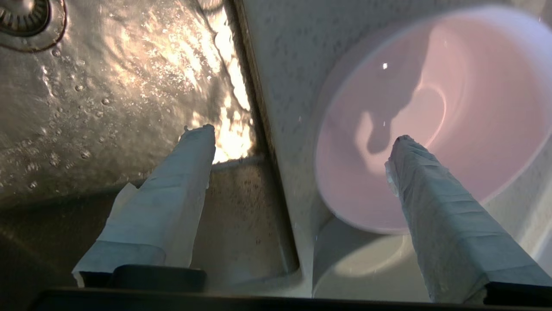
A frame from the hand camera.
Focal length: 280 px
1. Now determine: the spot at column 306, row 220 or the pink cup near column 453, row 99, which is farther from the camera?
spot at column 306, row 220
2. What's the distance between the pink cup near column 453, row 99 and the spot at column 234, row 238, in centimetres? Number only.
26.9
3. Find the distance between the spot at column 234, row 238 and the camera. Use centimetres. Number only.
33.8
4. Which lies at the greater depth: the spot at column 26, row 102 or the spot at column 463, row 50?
spot at column 26, row 102
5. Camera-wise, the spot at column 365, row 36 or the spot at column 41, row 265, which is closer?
spot at column 365, row 36
